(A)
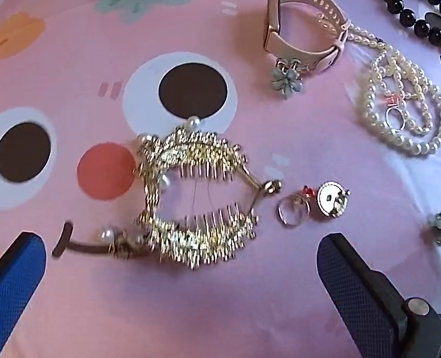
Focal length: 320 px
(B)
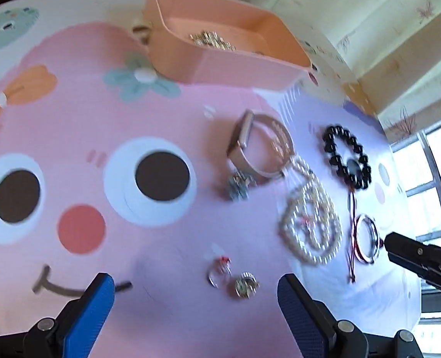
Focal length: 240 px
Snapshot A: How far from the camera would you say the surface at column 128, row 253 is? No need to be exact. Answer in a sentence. The surface at column 128, row 253 has a depth from the camera of 0.16 m.
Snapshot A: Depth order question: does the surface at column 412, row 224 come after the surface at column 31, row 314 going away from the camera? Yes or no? Yes.
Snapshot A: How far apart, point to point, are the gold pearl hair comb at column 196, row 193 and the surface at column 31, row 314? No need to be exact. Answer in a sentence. Going straight from the gold pearl hair comb at column 196, row 193 to the surface at column 31, row 314 covers 0.11 m.
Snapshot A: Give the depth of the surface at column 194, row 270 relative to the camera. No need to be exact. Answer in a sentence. The surface at column 194, row 270 sits 0.16 m from the camera.
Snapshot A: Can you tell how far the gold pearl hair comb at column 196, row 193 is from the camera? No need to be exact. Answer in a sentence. Looking through the camera, the gold pearl hair comb at column 196, row 193 is about 0.17 m away.
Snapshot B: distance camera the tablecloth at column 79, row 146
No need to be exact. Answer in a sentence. The tablecloth at column 79, row 146 is at a depth of 0.15 m.
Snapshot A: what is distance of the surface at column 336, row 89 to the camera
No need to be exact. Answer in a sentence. The camera sees the surface at column 336, row 89 at a depth of 0.20 m.
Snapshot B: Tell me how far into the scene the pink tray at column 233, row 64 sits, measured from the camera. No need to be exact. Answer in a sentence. Looking through the camera, the pink tray at column 233, row 64 is about 0.21 m away.
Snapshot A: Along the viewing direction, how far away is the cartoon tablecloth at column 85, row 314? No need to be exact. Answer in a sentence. The cartoon tablecloth at column 85, row 314 appears at a camera distance of 0.15 m.
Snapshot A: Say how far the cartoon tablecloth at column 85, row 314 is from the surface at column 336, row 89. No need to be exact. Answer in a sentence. As the crow flies, the cartoon tablecloth at column 85, row 314 to the surface at column 336, row 89 is 0.20 m.
